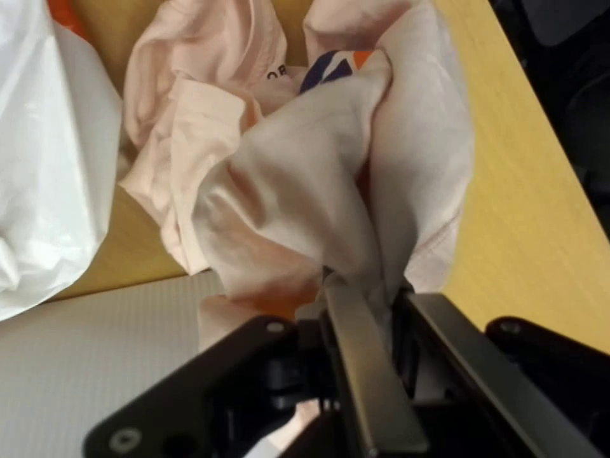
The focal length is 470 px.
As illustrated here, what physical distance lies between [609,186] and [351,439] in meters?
0.954

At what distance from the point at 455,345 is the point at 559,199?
14.90 inches

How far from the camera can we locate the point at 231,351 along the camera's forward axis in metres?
0.105

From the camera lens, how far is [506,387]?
0.093m

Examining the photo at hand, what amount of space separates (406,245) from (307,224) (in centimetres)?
3.1

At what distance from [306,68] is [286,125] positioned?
156mm

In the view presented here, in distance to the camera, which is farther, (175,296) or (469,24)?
(175,296)

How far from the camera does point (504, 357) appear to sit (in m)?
0.103

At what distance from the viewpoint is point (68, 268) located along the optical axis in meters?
0.279

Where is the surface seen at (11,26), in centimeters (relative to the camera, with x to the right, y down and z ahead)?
(-14.1, -9.7, 21.6)

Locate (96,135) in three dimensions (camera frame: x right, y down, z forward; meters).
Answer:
(-0.113, -0.051, 0.247)

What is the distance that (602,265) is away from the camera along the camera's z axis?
50.6 cm

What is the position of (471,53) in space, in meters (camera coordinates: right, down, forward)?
(0.112, -0.119, 0.324)

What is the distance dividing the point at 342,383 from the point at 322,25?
224 mm

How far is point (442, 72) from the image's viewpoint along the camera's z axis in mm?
153

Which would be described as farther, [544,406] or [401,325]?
[401,325]

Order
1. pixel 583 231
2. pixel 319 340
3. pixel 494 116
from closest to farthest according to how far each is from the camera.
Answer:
pixel 319 340 → pixel 494 116 → pixel 583 231

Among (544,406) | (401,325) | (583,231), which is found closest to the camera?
(544,406)

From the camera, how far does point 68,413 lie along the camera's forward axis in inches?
11.14

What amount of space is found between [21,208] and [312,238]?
0.637ft

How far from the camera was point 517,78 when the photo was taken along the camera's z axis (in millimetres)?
345

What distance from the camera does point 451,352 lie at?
10.9cm

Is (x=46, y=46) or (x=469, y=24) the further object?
(x=469, y=24)
